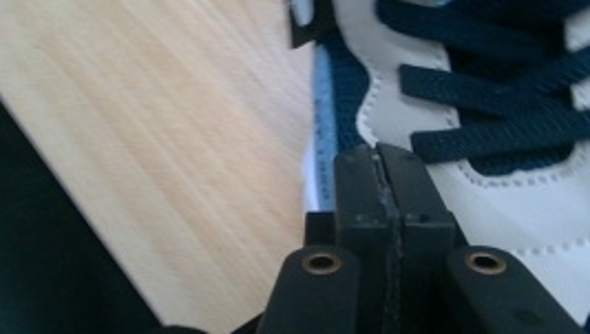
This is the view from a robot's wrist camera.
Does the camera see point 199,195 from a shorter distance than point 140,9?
yes

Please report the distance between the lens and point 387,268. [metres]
0.079 meters

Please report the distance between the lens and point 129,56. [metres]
0.196 meters

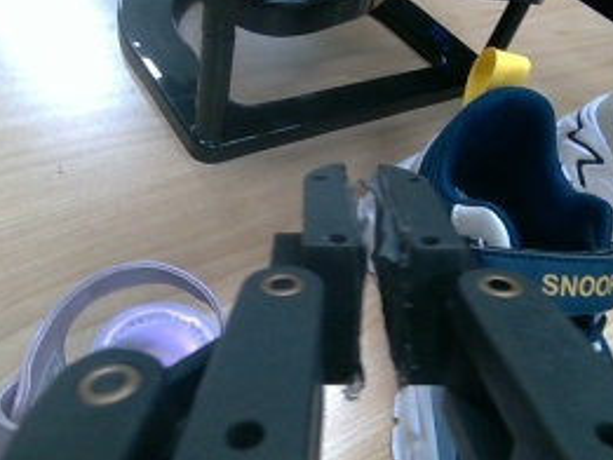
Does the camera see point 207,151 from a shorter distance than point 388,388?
no

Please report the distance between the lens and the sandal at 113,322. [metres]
0.210 meters

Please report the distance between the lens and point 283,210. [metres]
0.284 meters

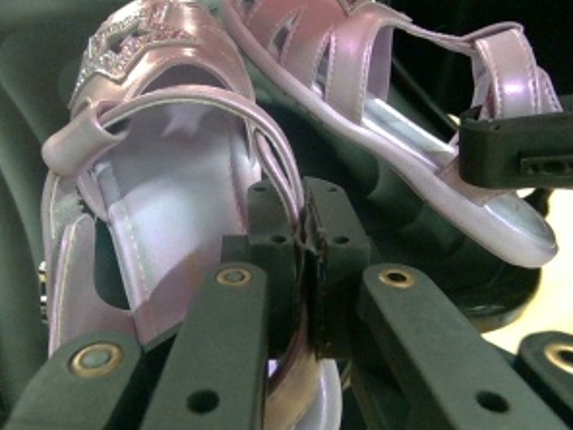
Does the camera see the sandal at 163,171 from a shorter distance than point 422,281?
no

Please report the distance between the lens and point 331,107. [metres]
0.169 meters

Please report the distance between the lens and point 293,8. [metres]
0.165 meters

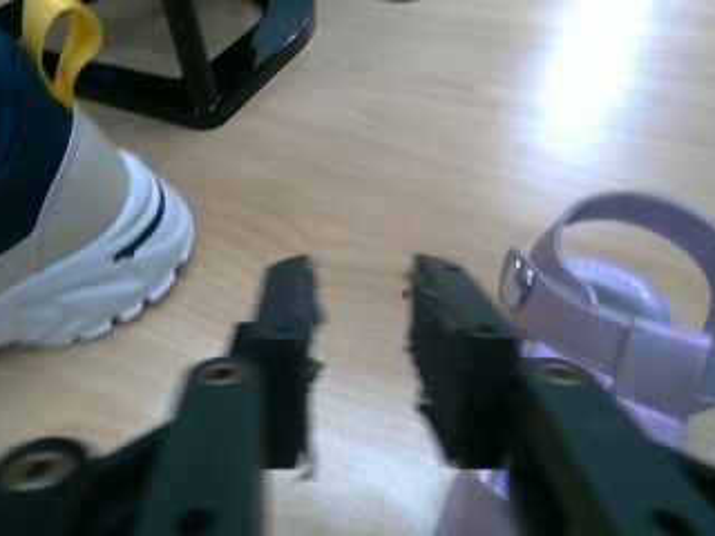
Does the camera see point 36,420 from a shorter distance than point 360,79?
yes

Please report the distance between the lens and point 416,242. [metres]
0.229 meters

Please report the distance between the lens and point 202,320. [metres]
0.200 meters

